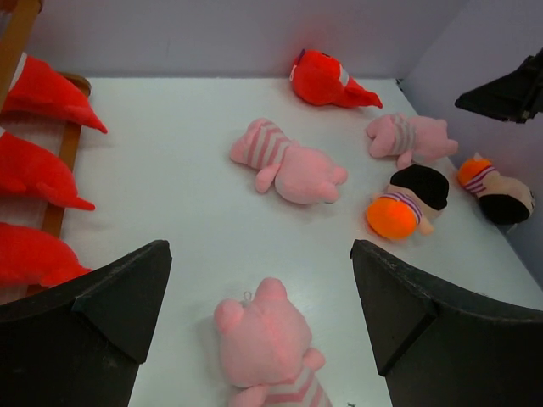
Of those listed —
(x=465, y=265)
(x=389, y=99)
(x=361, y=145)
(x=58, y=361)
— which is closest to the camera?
(x=58, y=361)

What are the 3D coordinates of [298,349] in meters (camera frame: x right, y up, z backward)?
(0.028, -0.164, -0.382)

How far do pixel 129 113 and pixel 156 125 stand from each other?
49 millimetres

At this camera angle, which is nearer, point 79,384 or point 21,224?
point 79,384

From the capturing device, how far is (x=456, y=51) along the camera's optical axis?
810mm

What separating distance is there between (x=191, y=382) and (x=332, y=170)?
373 mm

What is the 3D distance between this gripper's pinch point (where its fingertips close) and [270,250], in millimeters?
378

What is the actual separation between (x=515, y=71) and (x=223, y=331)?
1.645 ft

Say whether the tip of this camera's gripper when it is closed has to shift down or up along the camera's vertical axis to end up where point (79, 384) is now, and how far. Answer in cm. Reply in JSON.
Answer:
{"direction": "down", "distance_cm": 2.7}

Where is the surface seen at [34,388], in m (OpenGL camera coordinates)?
(-0.049, -0.037, -0.068)

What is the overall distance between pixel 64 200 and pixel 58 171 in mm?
42

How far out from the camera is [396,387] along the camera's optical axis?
0.319 ft

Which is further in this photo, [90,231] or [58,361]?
[90,231]

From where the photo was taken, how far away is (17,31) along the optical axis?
14.56 inches

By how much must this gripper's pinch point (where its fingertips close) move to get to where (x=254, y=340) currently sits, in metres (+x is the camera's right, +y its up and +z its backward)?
(-0.015, -0.131, -0.220)

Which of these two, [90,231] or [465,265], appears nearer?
[90,231]

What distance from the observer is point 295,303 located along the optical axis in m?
0.49

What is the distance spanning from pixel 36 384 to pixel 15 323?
0.02m

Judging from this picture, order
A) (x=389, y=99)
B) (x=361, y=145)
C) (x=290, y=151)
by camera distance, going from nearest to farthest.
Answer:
(x=290, y=151), (x=361, y=145), (x=389, y=99)

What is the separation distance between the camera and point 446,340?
0.225 ft

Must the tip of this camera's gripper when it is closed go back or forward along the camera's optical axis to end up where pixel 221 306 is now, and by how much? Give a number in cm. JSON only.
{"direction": "forward", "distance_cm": 24.6}

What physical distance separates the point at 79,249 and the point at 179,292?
14.1 cm

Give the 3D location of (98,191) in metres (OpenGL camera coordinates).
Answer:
(-0.253, 0.025, -0.476)

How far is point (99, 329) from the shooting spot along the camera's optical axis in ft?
0.29

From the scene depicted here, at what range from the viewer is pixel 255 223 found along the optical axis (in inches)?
21.21

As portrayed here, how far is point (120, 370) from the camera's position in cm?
10.0

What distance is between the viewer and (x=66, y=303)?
0.08 metres
